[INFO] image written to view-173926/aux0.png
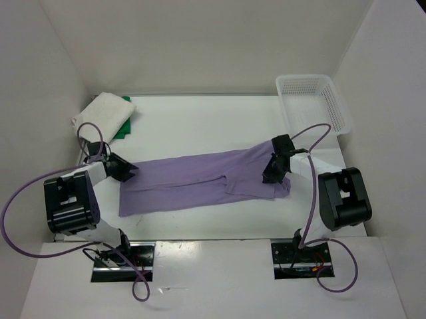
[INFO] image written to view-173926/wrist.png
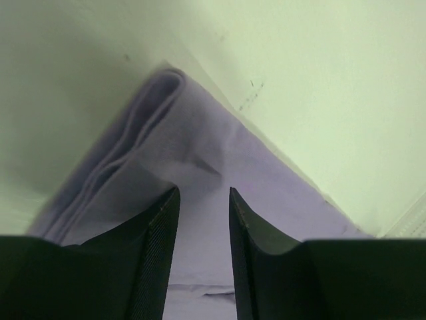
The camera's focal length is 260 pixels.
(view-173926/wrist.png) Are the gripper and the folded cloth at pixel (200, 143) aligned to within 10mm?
Nope.
